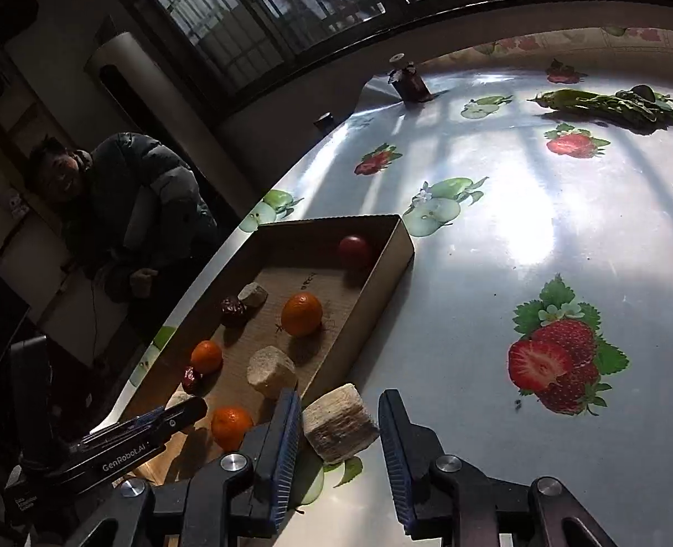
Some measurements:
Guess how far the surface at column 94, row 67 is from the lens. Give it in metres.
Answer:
It's 1.26 m away.
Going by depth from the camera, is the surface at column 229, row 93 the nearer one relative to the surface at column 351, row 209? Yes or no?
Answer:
No.
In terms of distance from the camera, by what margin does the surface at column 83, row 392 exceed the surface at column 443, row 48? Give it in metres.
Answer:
It's 0.41 m deeper.
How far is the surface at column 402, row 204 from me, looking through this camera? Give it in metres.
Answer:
0.35 m, roughly.
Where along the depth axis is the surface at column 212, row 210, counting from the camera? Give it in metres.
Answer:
About 1.79 m from the camera.
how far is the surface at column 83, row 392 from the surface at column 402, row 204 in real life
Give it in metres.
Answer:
Best guess: 1.97 m.
